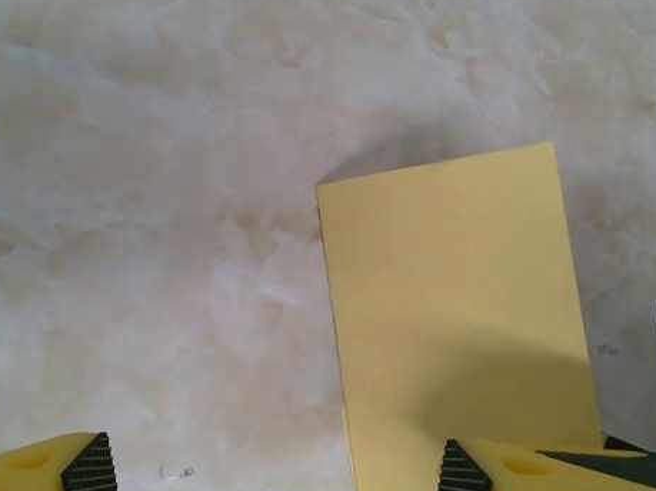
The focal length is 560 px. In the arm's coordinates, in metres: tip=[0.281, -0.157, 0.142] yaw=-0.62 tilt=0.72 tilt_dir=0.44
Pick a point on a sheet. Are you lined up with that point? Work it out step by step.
Sheet: pixel (450, 290)
Going straight down, the gripper lands at: (143, 399)
Error right in the image ≈ 0.114 m
Error up in the image ≈ 0.042 m
Image right, in the arm's axes = (cos(yaw), sin(yaw)) = (cos(-0.62), sin(-0.62)) = (0.814, -0.581)
Image up, in the arm's axes = (-sin(yaw), cos(yaw)) = (0.581, 0.814)
Move = error right · image right + error up · image up = 0.114 · (0.814, -0.581) + 0.042 · (0.581, 0.814) = (0.117, -0.032) m
Target = tip + move = (0.281, -0.157) + (0.117, -0.032) = (0.398, -0.189) m
Distance to move = √(0.117² + (-0.032)²) = 0.121 m
Lined up (within 0.02 m)? 0.121 ≥ 0.02, so no
